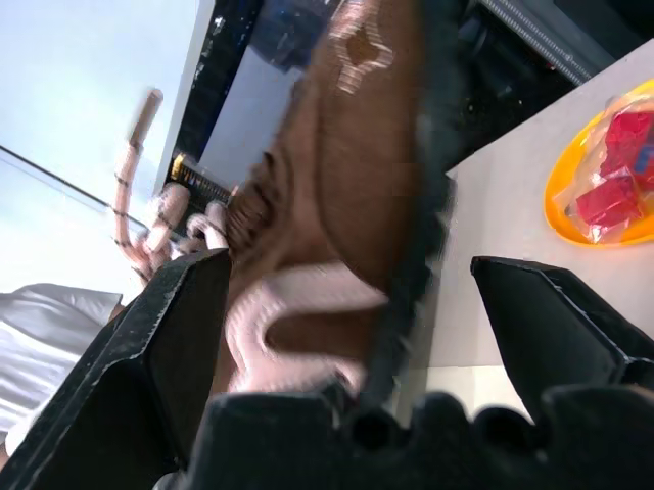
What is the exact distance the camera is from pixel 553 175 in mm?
479

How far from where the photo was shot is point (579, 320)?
0.065 meters

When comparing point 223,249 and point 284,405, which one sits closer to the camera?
point 284,405

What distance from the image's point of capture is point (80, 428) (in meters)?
0.055

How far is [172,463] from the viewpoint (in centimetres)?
6.6

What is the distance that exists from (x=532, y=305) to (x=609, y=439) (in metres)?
0.034

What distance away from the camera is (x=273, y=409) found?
50 millimetres

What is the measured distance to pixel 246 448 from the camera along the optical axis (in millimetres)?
45

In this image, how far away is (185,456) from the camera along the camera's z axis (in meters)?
0.065

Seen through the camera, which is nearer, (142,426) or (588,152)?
(142,426)

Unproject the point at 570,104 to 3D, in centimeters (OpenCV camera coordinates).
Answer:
(34.5, -19.5, 55.7)

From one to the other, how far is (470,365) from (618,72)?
1.333 feet

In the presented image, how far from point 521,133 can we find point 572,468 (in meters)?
0.686

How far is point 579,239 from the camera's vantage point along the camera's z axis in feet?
1.289

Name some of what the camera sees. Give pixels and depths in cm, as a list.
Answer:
- yellow plate (565, 188): 44.5 cm

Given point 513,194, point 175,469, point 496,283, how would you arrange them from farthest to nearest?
point 513,194 → point 496,283 → point 175,469

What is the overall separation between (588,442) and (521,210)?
534mm

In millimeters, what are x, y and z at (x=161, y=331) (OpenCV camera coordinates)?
(-25, 13, 62)
